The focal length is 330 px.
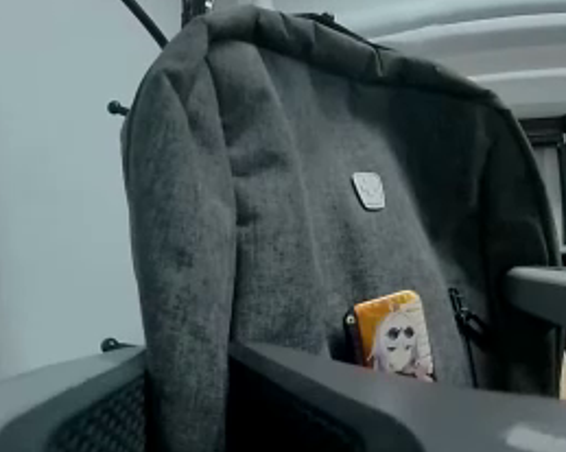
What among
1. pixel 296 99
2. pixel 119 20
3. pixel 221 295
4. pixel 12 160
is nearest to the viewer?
pixel 221 295

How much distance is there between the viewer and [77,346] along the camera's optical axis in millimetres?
981

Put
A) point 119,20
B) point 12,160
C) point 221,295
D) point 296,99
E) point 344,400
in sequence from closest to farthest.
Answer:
point 344,400 < point 221,295 < point 296,99 < point 12,160 < point 119,20

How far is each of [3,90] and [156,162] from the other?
101.2 cm

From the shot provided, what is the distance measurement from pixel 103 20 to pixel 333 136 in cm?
134.6

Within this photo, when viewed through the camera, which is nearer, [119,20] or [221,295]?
[221,295]

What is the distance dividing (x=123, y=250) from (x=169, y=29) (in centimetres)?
114.8

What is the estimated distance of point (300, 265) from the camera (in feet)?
0.432

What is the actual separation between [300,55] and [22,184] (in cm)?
98.3

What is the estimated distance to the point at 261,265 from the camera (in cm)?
12.3

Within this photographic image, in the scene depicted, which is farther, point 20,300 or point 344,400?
point 20,300

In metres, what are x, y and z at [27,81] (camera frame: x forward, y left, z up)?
(0.746, 0.767, 0.439)

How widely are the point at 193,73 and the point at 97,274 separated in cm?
117.1

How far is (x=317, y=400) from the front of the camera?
0.258 feet

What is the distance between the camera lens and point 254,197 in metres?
0.127

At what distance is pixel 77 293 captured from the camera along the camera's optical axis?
3.226 feet

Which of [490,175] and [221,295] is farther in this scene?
[490,175]

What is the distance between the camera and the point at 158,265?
0.097m

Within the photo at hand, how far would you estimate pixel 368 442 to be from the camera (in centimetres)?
6.4

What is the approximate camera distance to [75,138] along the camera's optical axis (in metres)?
0.951

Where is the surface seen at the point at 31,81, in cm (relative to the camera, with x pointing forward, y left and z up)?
(76.1, 76.3, 44.5)

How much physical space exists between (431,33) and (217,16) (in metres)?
1.476

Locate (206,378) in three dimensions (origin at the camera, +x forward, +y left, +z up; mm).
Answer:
(95, 21, -47)
